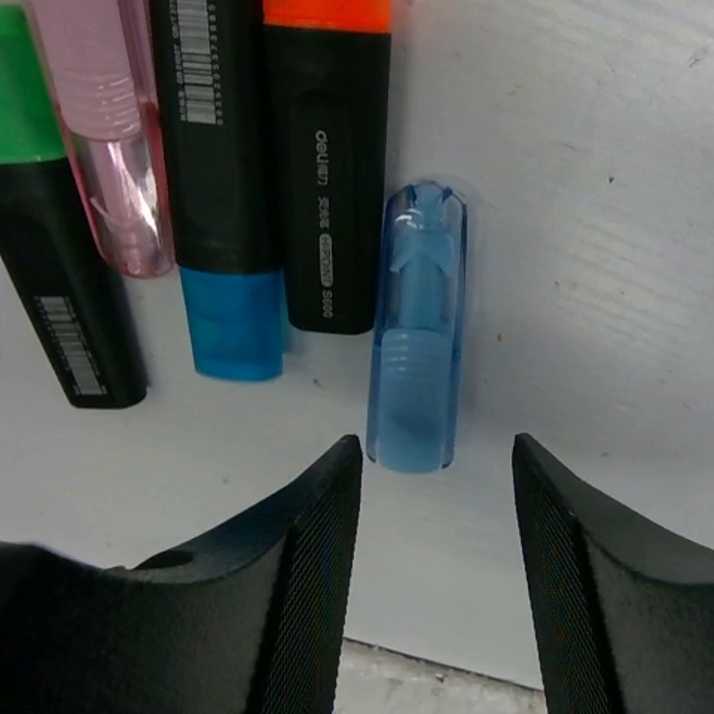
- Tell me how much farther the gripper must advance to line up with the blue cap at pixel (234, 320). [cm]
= 2.6
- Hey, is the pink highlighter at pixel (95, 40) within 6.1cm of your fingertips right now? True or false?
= False.
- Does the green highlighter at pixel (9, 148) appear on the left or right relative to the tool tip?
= left
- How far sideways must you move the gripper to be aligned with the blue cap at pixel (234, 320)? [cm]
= 5.4 left
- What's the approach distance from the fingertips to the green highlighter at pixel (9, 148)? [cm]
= 4.5
